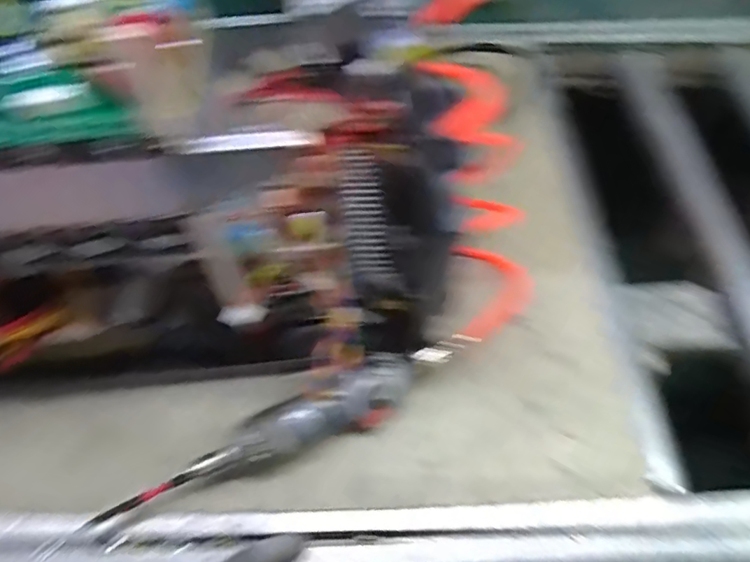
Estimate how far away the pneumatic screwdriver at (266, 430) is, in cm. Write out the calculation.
Edge pixels: (83, 525), (411, 367)
Actual size across the line of sight ≈ 28.8 cm
Size in the image = √((411 − 83)² + (525 − 367)²) = 364 px
Focal length ≈ 520 px
Depth = focal length × actual size ÷ size in the image = 520 × 28.8 ÷ 364 = 41.1 cm
